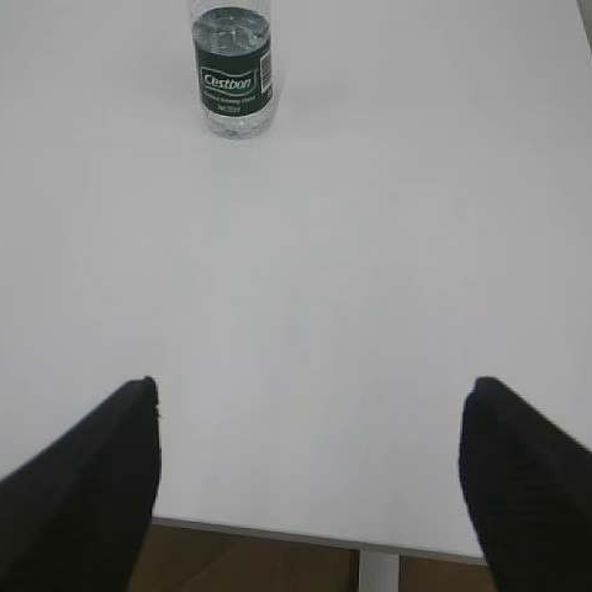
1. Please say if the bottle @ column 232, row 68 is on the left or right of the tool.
Left.
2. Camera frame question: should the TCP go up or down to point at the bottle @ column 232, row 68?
Up.
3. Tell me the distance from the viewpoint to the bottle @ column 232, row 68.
About 43.7 centimeters.
